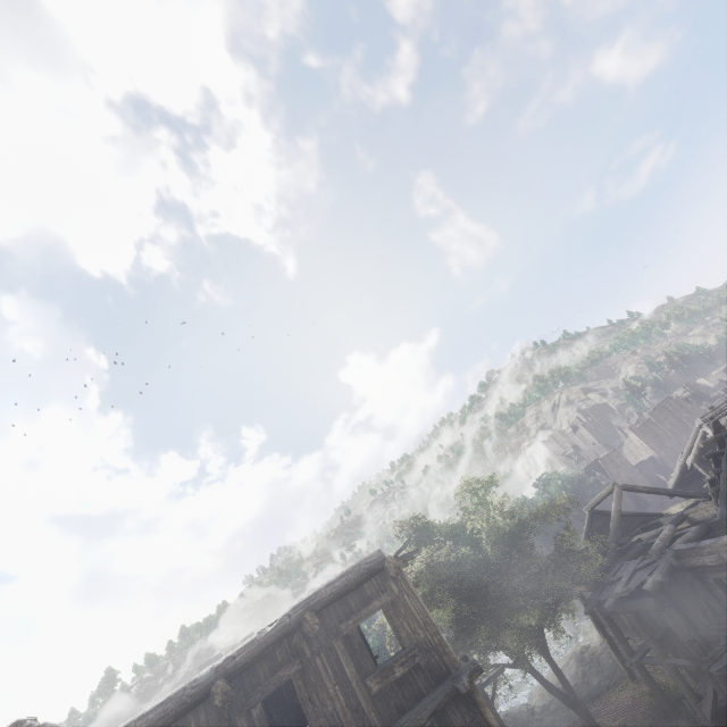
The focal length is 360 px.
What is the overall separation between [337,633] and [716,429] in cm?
1822

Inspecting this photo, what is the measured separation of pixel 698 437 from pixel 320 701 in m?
31.7

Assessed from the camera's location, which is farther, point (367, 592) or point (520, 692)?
point (520, 692)

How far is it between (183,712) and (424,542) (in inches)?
698

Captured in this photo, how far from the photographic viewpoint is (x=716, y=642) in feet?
51.1

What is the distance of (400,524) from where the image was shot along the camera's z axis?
77.7 ft

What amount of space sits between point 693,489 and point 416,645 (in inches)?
1256

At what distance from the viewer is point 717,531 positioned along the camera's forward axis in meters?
16.6

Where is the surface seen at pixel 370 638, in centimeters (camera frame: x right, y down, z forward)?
(100, 3744, 4941)

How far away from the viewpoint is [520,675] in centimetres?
3819

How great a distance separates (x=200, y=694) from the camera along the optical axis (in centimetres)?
770

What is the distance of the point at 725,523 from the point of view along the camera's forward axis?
16.1 m

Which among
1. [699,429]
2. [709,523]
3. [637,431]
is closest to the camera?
[709,523]

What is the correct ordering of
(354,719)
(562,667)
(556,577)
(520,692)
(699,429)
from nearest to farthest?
(354,719), (556,577), (562,667), (699,429), (520,692)

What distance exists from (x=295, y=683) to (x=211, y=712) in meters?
1.78

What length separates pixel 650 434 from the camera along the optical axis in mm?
66938

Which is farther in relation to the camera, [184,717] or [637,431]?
[637,431]

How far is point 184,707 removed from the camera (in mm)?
7586

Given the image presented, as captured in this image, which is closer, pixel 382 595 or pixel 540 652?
pixel 382 595

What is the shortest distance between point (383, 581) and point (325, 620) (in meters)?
1.59

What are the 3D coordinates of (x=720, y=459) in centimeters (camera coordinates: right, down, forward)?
(1592, 428, 1620)

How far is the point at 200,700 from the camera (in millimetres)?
7668

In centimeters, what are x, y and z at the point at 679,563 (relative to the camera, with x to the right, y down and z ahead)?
(1388, 879, 1595)
